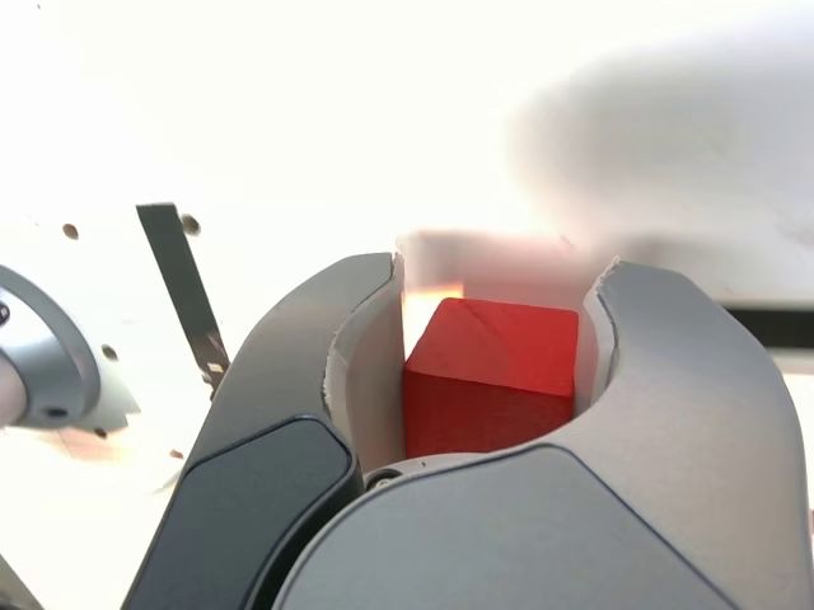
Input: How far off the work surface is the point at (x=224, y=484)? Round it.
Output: 5 inches
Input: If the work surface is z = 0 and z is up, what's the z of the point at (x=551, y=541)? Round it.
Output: 5 inches
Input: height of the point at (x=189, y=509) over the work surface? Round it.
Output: 5 inches
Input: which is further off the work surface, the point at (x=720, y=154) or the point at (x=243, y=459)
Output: the point at (x=243, y=459)
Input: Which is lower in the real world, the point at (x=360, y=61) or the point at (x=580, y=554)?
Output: the point at (x=360, y=61)
